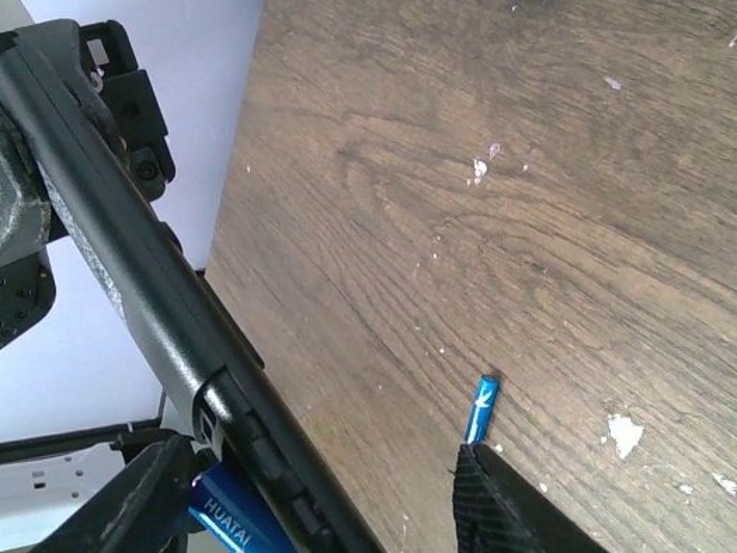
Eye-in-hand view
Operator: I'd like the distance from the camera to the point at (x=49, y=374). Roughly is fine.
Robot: Somewhere near 72 centimeters.
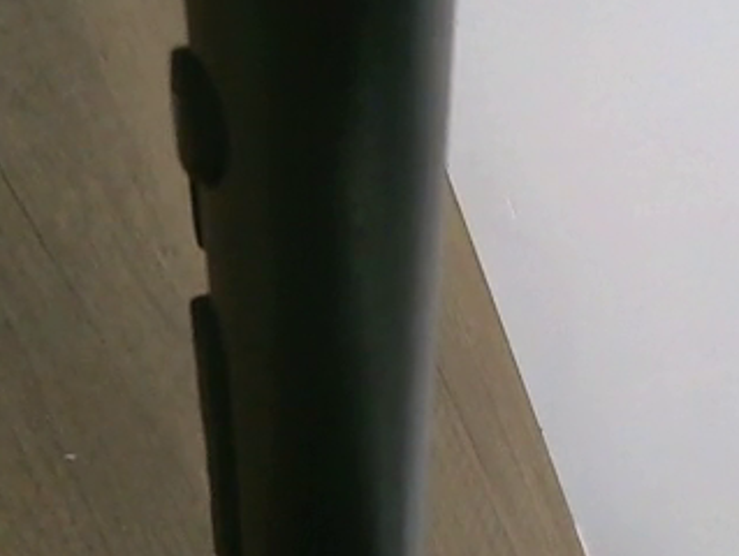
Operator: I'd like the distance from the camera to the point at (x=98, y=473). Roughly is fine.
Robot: Somewhere near 19 centimeters.
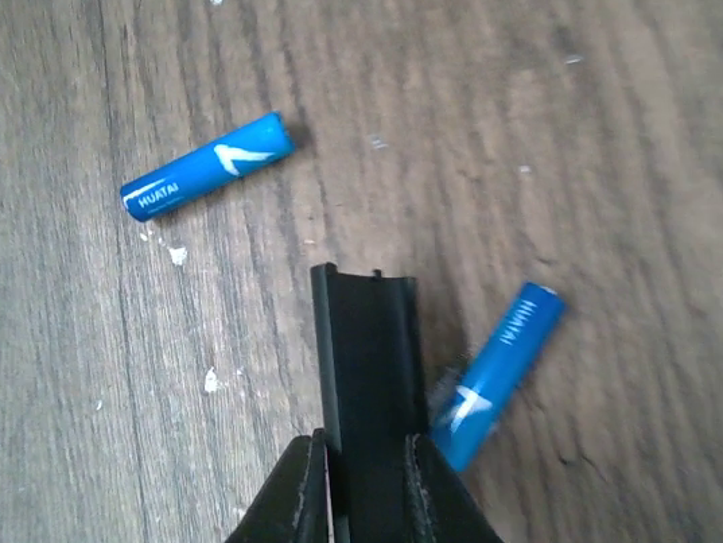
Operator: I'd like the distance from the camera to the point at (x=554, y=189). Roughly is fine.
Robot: Somewhere near 12 centimeters.
